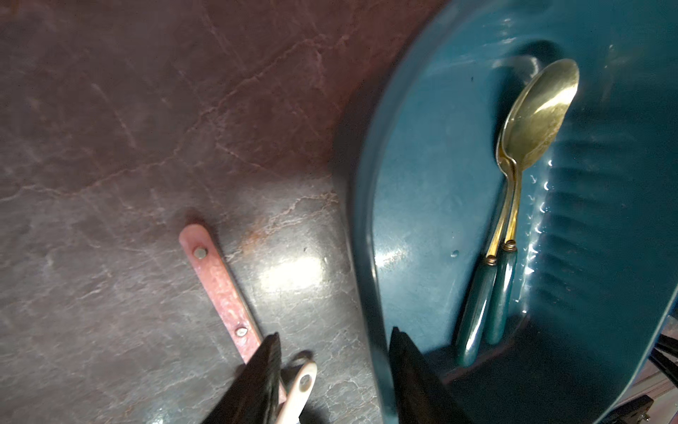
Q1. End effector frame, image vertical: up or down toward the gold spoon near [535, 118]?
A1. up

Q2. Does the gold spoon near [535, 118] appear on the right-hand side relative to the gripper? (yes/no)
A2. yes

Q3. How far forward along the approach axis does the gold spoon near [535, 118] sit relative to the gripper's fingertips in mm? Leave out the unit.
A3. 72

